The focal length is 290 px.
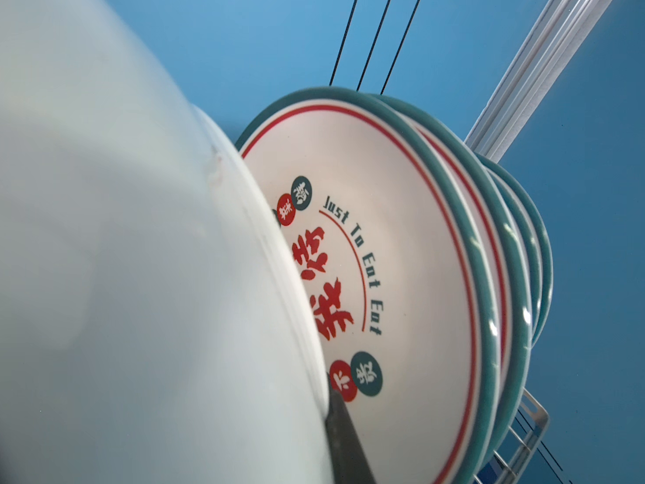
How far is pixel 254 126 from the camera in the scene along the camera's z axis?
6.53 inches

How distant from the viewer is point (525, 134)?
43.2 cm

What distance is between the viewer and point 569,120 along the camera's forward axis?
0.386m

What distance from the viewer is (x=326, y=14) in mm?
295

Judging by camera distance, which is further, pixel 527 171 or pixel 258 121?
pixel 527 171

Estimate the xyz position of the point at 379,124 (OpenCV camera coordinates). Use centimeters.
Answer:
(2.1, -4.1, 11.0)

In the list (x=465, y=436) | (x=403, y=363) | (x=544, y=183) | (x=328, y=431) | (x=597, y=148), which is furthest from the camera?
(x=544, y=183)

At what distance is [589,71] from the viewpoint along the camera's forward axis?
1.211ft

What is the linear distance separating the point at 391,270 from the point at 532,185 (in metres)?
0.412

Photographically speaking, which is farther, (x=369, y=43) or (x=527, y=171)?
(x=527, y=171)

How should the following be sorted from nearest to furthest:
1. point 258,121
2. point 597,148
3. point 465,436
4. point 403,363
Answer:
point 465,436, point 403,363, point 258,121, point 597,148

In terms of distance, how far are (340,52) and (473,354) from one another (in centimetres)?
32.4

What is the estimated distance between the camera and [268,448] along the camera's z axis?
0.075 metres

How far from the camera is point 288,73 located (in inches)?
12.47

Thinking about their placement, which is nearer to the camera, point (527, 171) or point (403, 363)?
point (403, 363)

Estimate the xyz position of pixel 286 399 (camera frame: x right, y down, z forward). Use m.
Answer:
(-0.010, 0.041, 0.082)

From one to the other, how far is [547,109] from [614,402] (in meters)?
0.343

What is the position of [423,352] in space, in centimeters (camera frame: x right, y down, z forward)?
(3.7, 3.8, 11.2)

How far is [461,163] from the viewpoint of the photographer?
112 millimetres

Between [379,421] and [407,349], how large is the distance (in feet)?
0.114

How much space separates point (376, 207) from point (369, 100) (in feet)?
0.126

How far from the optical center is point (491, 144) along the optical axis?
0.452 metres

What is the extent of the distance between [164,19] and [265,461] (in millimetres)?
318
